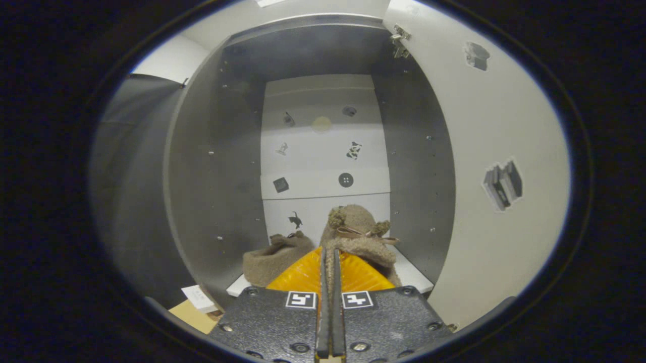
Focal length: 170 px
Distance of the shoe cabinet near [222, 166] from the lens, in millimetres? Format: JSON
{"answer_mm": 250}
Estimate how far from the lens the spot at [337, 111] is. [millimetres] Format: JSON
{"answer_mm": 416}
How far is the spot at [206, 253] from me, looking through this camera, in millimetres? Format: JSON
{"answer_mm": 178}
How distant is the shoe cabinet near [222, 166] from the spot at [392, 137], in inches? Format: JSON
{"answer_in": 14}
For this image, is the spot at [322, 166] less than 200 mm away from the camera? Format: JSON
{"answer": false}
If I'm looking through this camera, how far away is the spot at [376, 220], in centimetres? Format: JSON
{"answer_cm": 41}
